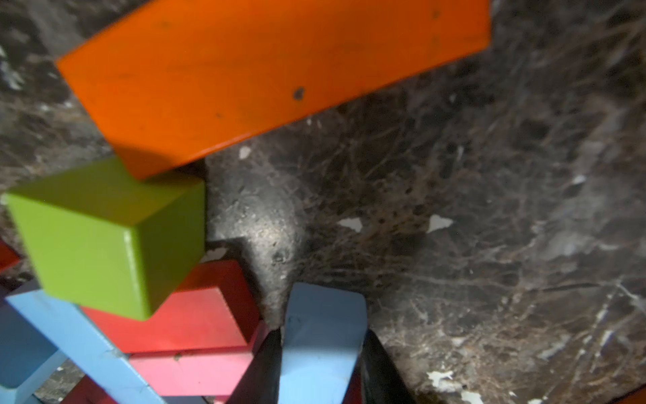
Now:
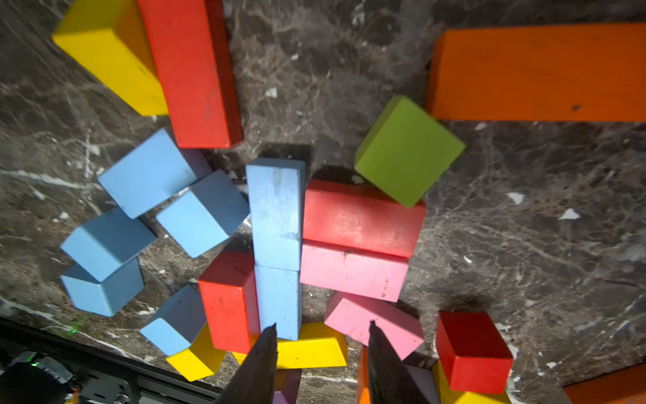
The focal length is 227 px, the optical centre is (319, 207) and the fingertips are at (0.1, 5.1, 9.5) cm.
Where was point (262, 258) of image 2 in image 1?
[104, 381]
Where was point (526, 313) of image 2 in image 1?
[462, 354]
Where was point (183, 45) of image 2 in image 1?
out of view
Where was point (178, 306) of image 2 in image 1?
out of view
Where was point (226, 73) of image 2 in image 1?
out of view
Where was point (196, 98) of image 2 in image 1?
out of view
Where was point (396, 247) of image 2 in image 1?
[223, 339]
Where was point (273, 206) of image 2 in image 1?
[66, 328]
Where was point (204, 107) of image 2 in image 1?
out of view
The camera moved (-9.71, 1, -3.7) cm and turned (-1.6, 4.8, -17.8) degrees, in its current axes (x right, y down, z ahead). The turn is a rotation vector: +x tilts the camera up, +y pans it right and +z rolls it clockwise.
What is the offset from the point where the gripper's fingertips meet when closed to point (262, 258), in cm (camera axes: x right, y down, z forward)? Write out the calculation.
Same point in image 1: (104, 381)
Lens distortion: small
With the camera's turn undone = (104, 381) rotated by (1.6, -4.8, 17.8) degrees = (22, 305)
Disparity in x = 22 - 262 = -240 px
Pixels from centre = 22 - 319 = -297 px
Depth = (focal length × move right - pixels from centre × move ahead) / disparity = (227 × (-9.71) - (-297) × (-3.7)) / (-240) = (-2204.17 - 1098.9) / (-240) = -3303.07 / (-240) = 13.8 cm
Right of the camera ≈ -3.5 cm
Down from the camera ≈ 2.9 cm
From the fingertips = (right, down, depth) - fingertips = (-3.5, 2.9, 13.8) - (0.1, 5.1, 9.5) = (-3.6, -2.2, 4.3) cm
Would closing now pinch that exact spot? no
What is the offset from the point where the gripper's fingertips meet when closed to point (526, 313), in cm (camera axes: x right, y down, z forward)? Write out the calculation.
Same point in image 1: (462, 354)
Lens distortion: small
With the camera's turn undone = (462, 354) rotated by (1.6, -4.8, 17.8) degrees = (388, 371)
Disparity in x = 388 - 526 = -138 px
Pixels from centre = 388 - 319 = 69 px
Depth = (focal length × move right - pixels from centre × move ahead) / disparity = (227 × (-9.71) - 69 × (-3.7)) / (-138) = (-2204.17 - (-255.3)) / (-138) = -1948.87 / (-138) = 14.1 cm
Right of the camera ≈ 12.9 cm
Down from the camera ≈ 6.2 cm
From the fingertips = (right, down, depth) - fingertips = (12.9, 6.2, 14.1) - (0.1, 5.1, 9.5) = (12.8, 1.1, 4.6) cm
Would closing now pinch that exact spot? no
